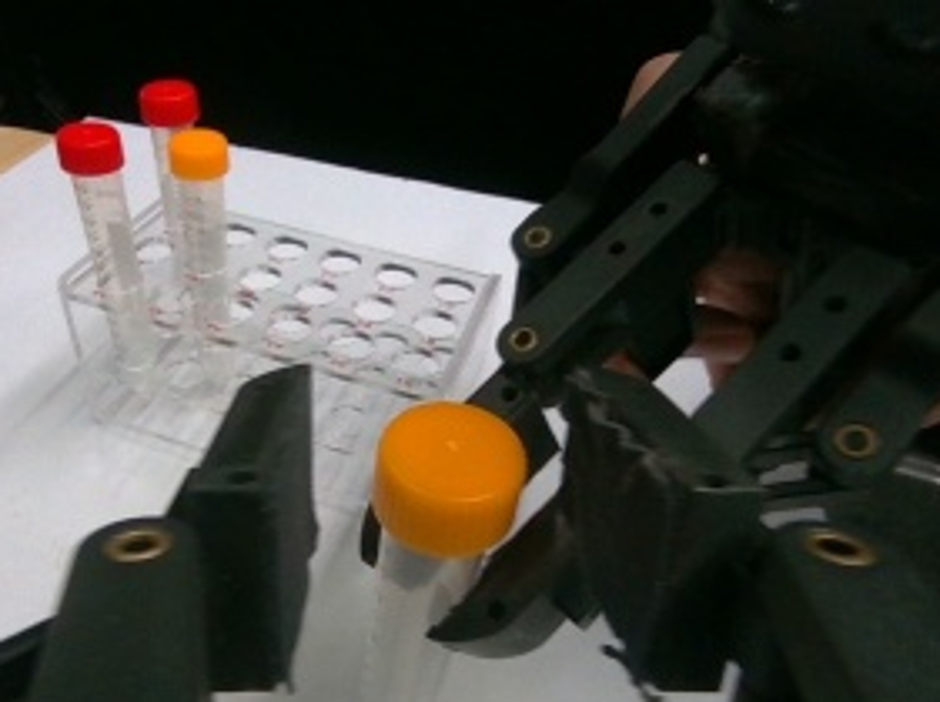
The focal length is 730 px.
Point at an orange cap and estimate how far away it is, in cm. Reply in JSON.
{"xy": [449, 462], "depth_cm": 9.7}
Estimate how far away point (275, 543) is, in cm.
7.6
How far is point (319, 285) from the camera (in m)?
0.287
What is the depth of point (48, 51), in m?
1.274
